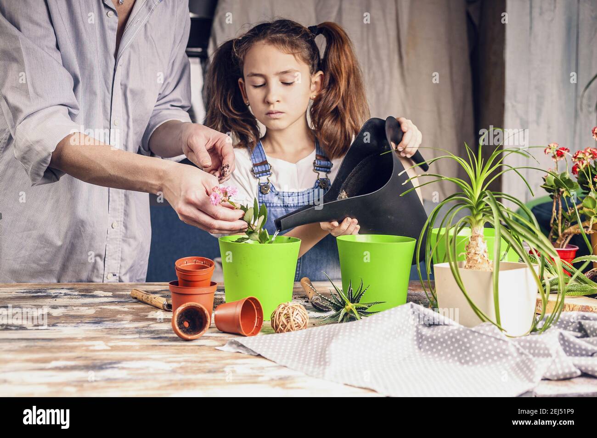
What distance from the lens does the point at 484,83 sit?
187 cm

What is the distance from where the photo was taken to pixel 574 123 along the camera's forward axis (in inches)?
76.4

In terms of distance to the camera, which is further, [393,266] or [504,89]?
[504,89]

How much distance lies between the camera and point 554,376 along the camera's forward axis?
2.02 feet

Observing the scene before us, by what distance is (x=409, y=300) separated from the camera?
42.6 inches

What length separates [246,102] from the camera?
5.48 feet

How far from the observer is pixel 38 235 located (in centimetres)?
152

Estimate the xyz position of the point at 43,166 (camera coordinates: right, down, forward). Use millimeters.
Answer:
(-739, -151, 1306)

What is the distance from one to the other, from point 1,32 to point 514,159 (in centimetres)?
194

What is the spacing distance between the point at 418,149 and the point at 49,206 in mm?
1388

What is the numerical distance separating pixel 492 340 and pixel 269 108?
1228mm

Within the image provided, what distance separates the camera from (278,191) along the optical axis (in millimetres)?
1692

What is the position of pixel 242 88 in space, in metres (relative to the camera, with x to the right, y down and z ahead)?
(-0.21, -0.48, 1.66)

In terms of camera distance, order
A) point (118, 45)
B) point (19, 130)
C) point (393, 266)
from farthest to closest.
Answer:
point (118, 45) > point (19, 130) > point (393, 266)

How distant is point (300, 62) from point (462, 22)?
28.3 inches

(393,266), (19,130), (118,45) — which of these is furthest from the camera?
(118,45)

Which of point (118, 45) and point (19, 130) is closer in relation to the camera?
point (19, 130)

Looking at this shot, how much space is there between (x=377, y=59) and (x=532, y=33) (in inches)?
27.0

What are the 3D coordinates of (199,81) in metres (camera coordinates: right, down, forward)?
(-0.37, -0.52, 1.68)

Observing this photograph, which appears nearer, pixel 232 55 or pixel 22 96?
pixel 22 96

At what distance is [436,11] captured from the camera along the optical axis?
5.92ft

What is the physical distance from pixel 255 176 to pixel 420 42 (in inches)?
33.6

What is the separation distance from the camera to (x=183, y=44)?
167cm
